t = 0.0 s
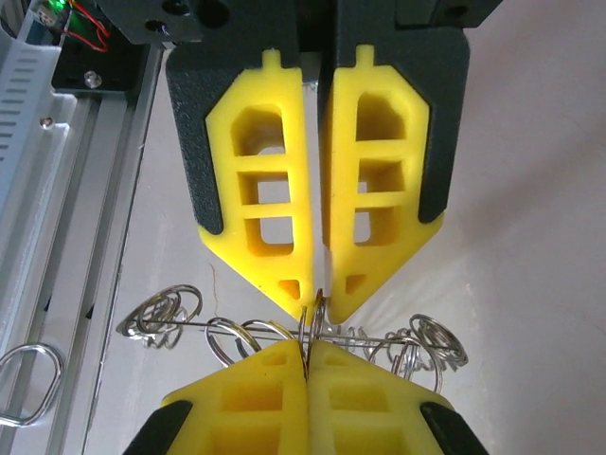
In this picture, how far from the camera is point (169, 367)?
About 0.239 m.
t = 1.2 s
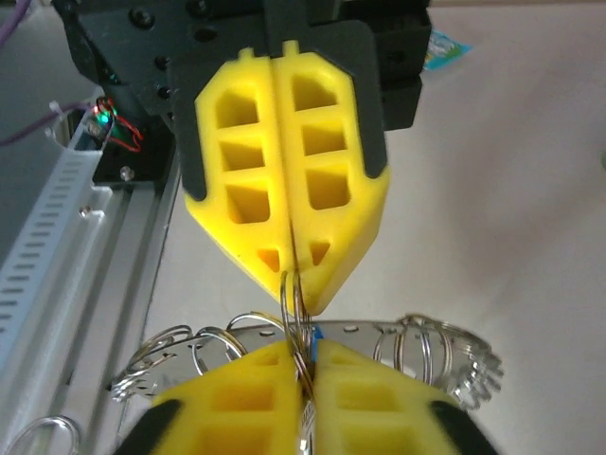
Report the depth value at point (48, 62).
About 0.492 m.
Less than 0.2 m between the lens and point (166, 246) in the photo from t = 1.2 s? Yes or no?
No.
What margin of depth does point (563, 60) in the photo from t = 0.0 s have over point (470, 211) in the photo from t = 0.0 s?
About 0.065 m.
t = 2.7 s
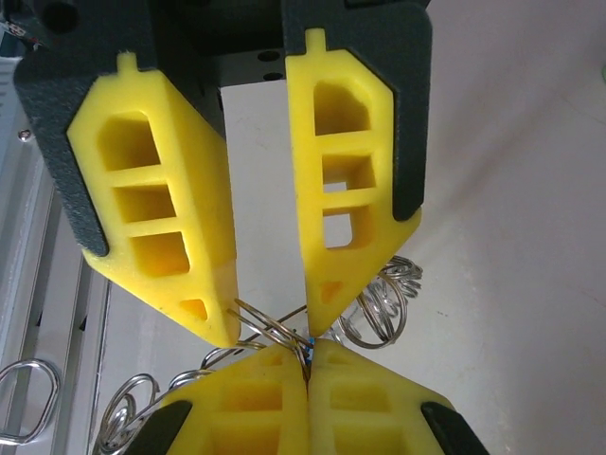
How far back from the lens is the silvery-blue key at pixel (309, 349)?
About 0.084 m.
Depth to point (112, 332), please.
About 0.244 m.
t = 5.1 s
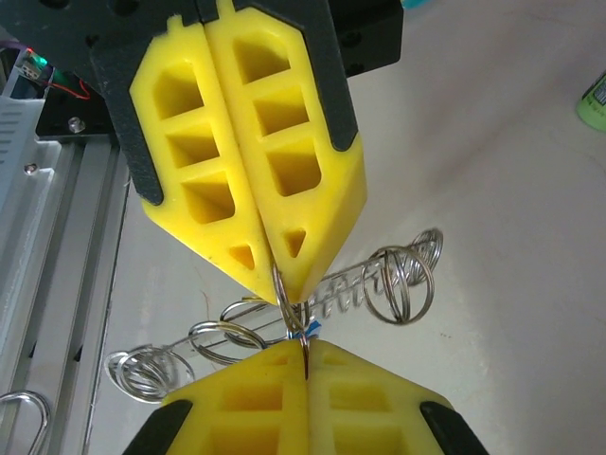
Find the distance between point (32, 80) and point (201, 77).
About 0.353 m.
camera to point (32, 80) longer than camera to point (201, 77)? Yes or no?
Yes.
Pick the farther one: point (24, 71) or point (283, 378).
Point (24, 71).
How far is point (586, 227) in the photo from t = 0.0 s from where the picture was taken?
About 0.291 m.
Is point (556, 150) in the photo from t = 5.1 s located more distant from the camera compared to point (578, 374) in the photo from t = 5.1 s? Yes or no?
Yes.
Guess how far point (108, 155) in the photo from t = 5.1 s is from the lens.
About 0.314 m.
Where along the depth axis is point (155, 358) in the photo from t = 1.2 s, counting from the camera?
About 0.122 m.
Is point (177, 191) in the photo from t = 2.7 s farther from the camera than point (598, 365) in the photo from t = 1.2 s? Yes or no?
No.
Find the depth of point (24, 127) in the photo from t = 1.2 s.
About 0.413 m.
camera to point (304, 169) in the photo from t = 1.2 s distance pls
About 0.090 m.
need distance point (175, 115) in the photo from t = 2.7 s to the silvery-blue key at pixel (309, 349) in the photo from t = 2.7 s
About 0.057 m.
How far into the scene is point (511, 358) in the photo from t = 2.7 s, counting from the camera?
About 0.245 m.
